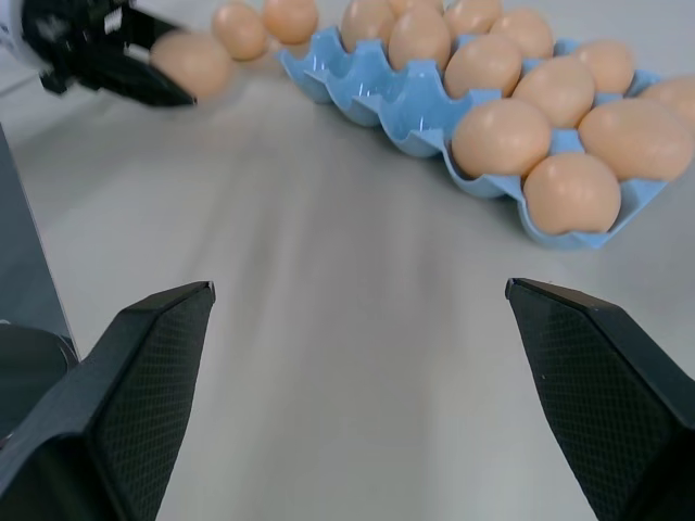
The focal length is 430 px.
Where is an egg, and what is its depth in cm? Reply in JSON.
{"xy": [635, 136], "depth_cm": 19.9}
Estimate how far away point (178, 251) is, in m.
0.228
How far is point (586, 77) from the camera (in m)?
0.223
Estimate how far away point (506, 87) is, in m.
0.240
